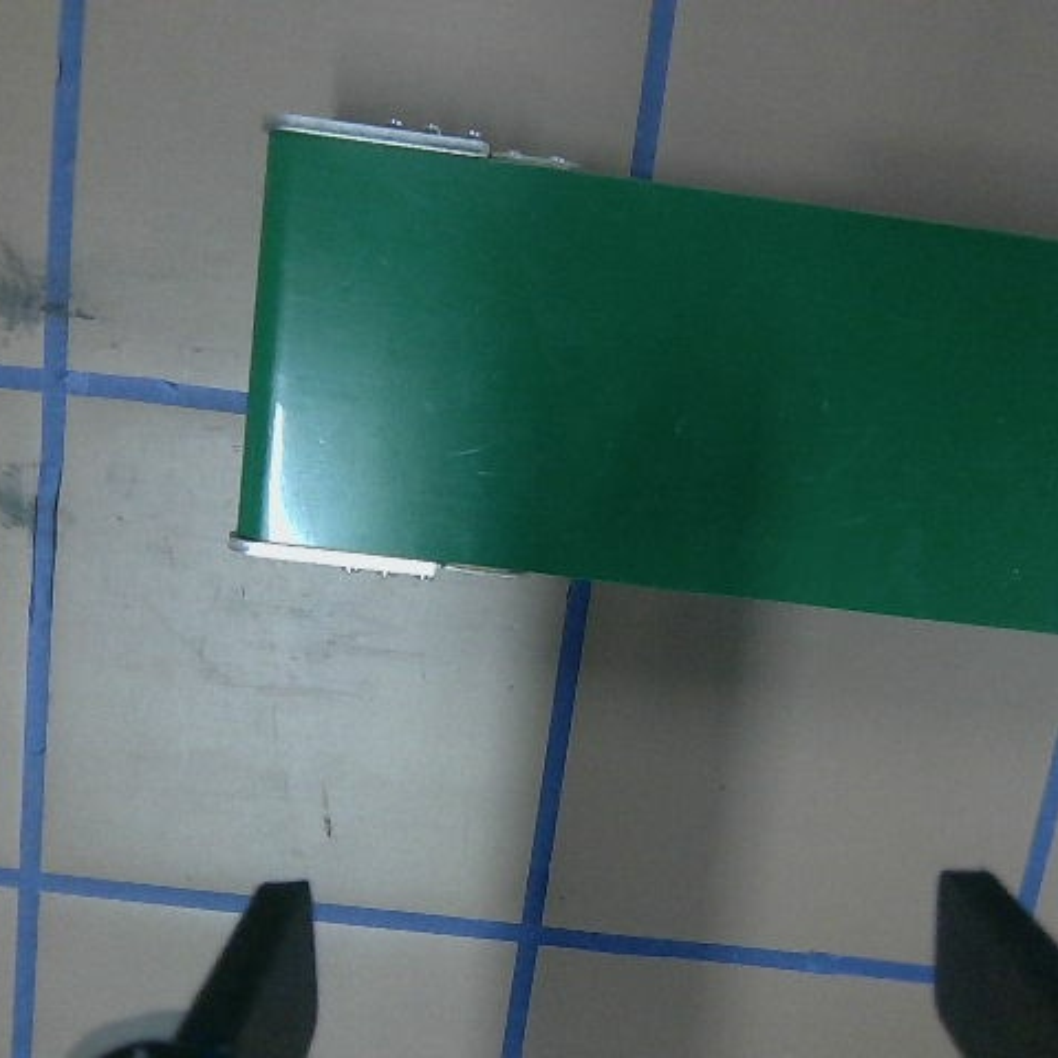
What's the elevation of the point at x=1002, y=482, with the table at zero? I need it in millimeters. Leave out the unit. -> 70
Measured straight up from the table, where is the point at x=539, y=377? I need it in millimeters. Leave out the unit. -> 70
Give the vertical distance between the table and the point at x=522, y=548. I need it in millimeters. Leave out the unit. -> 73
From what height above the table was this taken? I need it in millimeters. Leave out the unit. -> 452
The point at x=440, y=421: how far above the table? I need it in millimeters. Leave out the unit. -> 70
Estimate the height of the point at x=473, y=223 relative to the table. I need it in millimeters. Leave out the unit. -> 70
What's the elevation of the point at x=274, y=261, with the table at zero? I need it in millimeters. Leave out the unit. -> 69
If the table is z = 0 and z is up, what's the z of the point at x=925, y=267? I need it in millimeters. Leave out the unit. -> 69
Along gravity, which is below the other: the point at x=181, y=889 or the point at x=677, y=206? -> point at x=181, y=889
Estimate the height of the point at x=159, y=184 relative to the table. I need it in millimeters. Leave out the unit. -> 0
